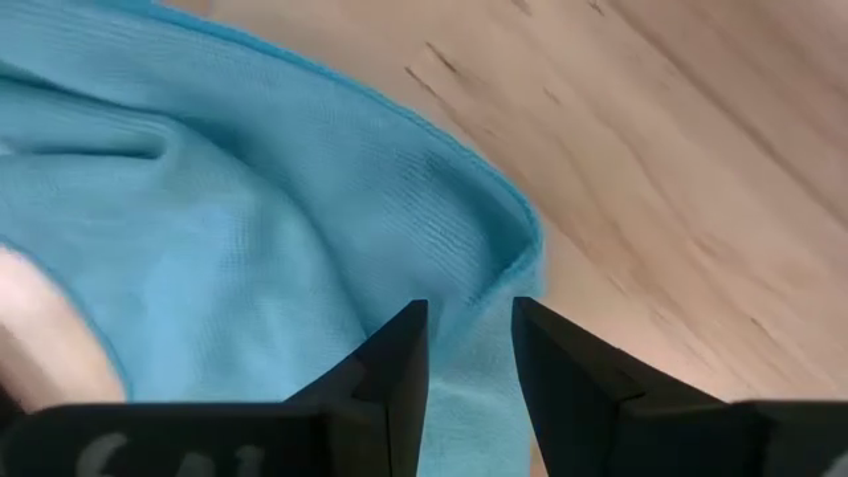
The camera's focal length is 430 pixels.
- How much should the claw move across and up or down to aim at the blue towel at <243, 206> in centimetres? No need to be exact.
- left: 7cm; up: 2cm
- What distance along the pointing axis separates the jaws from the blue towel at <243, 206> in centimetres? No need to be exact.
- 4cm
